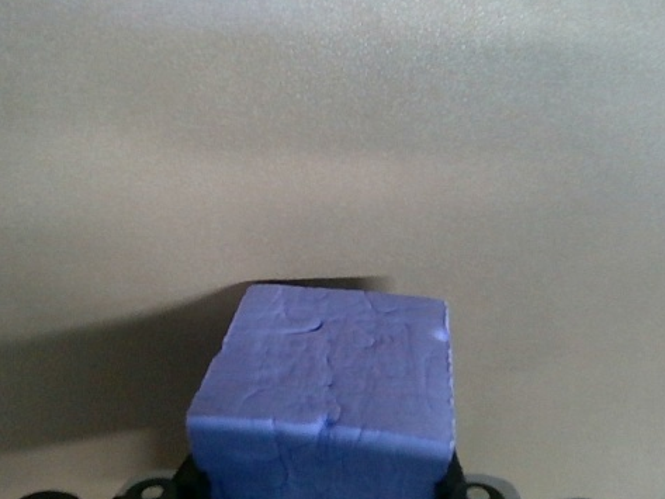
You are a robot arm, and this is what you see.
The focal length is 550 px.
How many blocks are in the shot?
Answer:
Just one
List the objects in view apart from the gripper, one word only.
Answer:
Block
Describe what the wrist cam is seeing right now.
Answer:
A blue-purple block with a creased, wrinkled surface sits at the bottom of the view, with dark gripper parts visible on either side of it. The background is a plain beige-grey surface, and a dark shadow stretches off to the left.
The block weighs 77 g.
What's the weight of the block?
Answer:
77 g
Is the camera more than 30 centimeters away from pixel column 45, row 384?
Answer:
no
